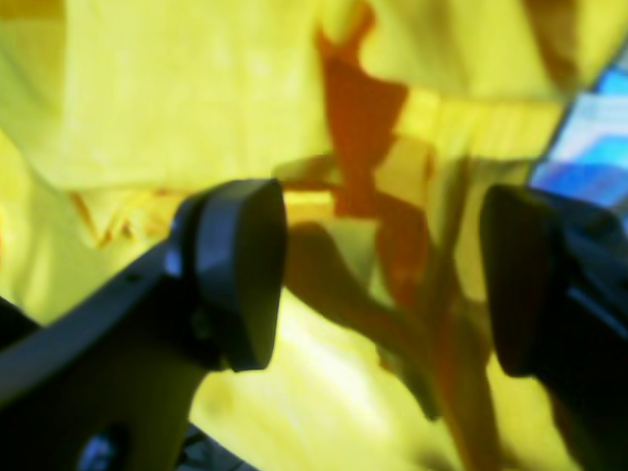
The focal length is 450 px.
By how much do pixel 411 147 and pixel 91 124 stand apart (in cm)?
9.3

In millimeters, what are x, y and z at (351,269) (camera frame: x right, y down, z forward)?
(12, 10, 135)

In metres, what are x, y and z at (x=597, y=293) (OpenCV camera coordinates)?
(0.045, 0.009, 0.065)

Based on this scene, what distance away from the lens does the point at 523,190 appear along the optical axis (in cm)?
9.7

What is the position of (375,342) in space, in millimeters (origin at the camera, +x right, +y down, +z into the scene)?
(20, 33, 137)

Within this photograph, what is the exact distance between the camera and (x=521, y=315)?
83 mm

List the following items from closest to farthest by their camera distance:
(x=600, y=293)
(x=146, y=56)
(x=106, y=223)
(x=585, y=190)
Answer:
(x=600, y=293), (x=585, y=190), (x=146, y=56), (x=106, y=223)

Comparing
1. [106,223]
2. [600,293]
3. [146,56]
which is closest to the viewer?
[600,293]

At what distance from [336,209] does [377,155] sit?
0.066 feet

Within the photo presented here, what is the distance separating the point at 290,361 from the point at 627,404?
11.6 cm

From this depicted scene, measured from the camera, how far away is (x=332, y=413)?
0.155m

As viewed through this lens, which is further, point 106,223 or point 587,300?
point 106,223

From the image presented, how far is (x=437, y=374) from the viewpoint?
0.415 feet

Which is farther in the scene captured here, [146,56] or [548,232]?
[146,56]

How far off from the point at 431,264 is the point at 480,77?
0.170 ft

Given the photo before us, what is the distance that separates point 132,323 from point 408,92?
0.276 ft

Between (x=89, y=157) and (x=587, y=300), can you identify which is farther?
(x=89, y=157)

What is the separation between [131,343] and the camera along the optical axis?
73mm

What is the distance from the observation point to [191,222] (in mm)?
88

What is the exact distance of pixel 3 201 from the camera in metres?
0.279

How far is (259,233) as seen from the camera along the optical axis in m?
0.095

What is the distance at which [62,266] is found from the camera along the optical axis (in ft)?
0.829

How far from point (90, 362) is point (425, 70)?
3.29 inches
